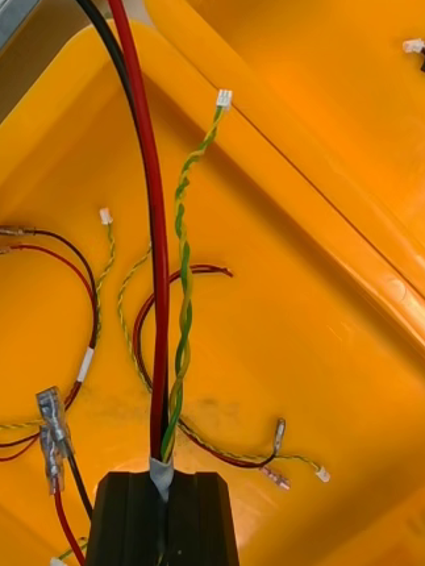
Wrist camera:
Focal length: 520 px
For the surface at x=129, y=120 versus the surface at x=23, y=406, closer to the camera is the surface at x=129, y=120.
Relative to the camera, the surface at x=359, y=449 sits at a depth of 338 millimeters.
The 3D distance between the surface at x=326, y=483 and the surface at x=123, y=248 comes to 198 millimeters.
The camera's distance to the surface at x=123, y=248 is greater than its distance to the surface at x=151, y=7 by 99 millimeters.
